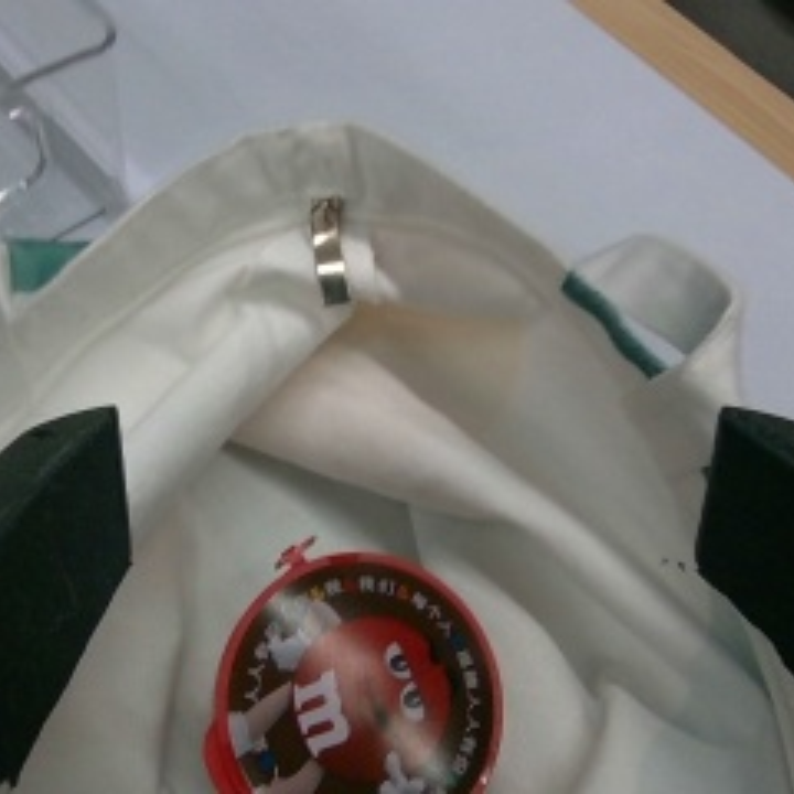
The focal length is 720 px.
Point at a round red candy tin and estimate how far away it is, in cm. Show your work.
Position in the image: (355, 676)
Opposite edges: (223, 666), (494, 666)
Span in the image = 494 - 223 = 271 px
Actual span ≈ 6.1 cm
Depth = focal length · actual span / span in the image = 720 · 6.1 / 271 = 16.2 cm
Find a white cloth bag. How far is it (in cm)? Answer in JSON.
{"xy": [435, 421], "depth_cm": 21.6}
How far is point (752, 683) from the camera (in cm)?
19.1
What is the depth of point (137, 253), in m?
0.19
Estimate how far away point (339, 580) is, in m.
0.17
